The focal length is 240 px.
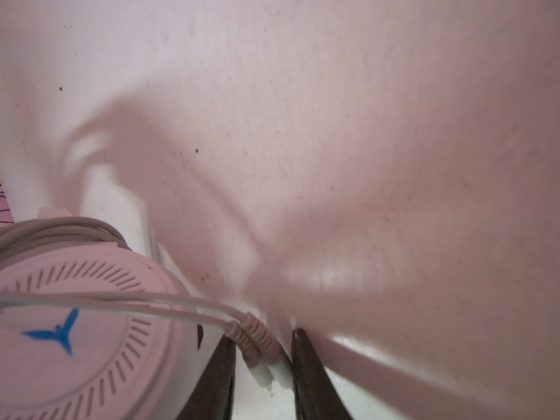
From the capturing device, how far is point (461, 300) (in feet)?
0.210

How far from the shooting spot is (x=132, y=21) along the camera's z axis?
104 millimetres

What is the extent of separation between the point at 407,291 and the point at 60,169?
0.960 ft

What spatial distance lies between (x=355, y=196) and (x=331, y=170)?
1.0 cm

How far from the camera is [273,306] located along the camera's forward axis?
10.2cm

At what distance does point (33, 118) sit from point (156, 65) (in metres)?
0.233

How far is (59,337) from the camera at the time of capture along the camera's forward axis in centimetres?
7.8

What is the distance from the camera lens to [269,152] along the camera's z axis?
8.2 centimetres

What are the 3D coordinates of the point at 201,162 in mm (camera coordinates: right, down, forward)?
(-35, -20, 102)

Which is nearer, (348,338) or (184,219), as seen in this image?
(348,338)

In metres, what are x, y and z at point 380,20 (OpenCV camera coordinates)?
(0.024, -0.042, 0.057)

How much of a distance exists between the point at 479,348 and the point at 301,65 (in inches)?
3.37

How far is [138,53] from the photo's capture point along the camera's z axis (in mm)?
107

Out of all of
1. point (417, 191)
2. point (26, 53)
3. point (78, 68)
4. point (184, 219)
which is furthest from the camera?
point (26, 53)

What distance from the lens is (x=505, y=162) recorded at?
0.053m

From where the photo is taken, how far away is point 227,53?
0.265 feet

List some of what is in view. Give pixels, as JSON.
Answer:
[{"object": "ear cup", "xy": [51, 327]}]

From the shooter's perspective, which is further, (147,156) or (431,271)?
(147,156)
